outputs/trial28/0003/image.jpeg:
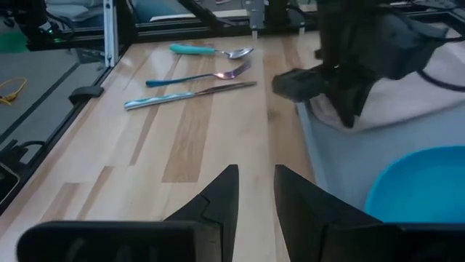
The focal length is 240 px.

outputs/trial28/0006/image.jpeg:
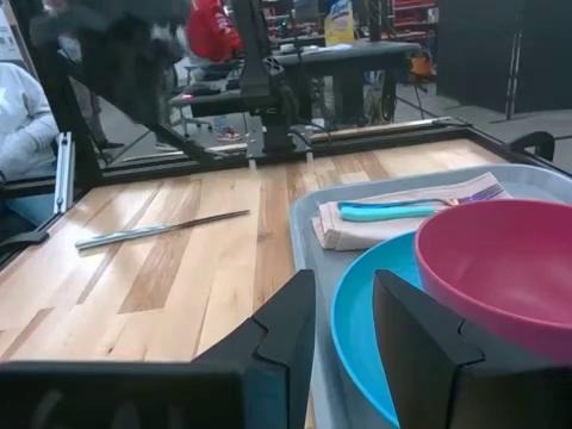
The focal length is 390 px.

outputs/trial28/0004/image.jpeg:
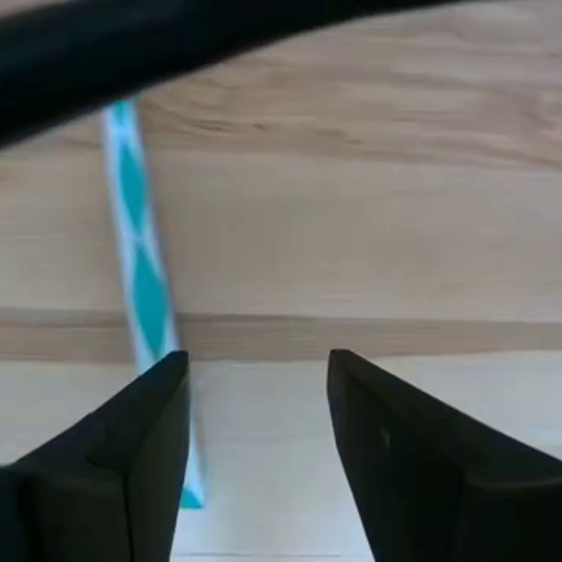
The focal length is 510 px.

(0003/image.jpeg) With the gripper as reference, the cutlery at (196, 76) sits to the left.
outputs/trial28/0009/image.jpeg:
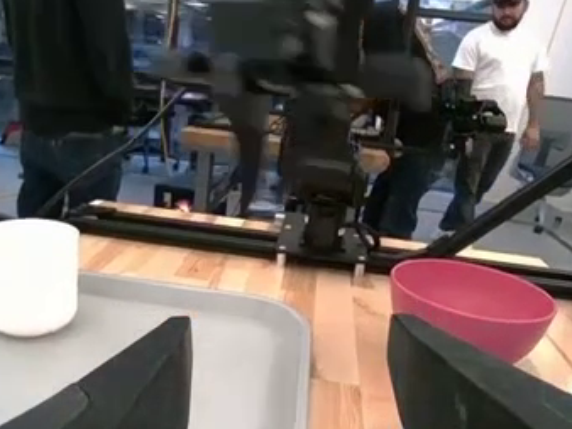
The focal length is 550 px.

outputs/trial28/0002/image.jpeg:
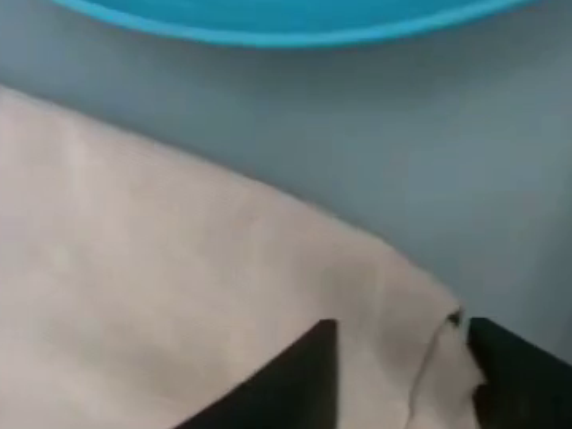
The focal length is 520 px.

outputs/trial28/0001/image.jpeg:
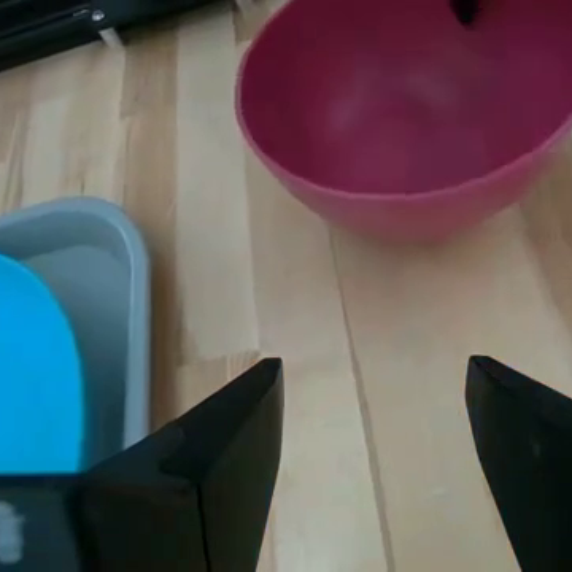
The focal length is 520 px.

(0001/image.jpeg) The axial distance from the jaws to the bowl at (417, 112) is 20 cm.
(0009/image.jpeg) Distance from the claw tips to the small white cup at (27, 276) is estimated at 42 cm.
